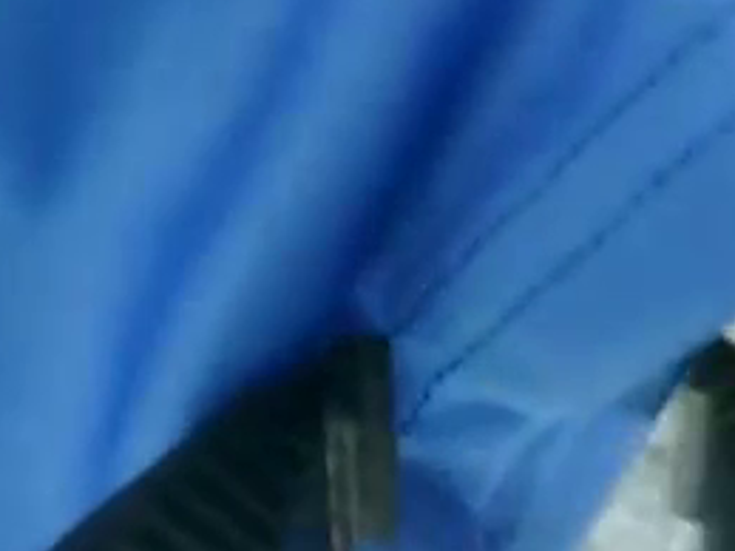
Q1. what's the real distance the spot at (131,29) to the spot at (639,205)
In cm, please.
A1. 4.4

Q2. If I'm looking through this camera, how far away is the spot at (123,97)? In cm, please.
A2. 10.6

Q3. depth of the spot at (639,205)
In cm, please.
A3. 10.5

Q4. Could you work out the distance between the spot at (642,370) and the spot at (546,24)? In cm, please.
A4. 3.3

Q5. Where along the depth axis is the spot at (131,29), counting from the camera? In cm, please.
A5. 10.2

